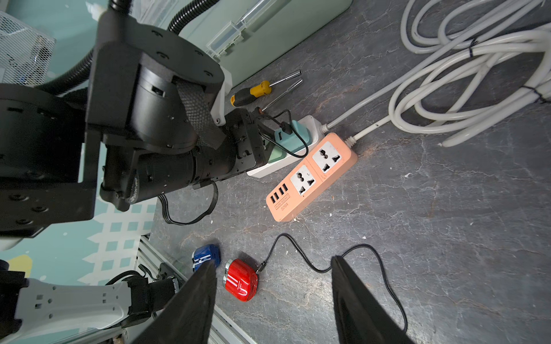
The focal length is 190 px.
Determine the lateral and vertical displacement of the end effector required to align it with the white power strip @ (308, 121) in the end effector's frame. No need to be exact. right by 6 cm / up by 1 cm
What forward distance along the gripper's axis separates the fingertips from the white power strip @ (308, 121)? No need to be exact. 25 cm
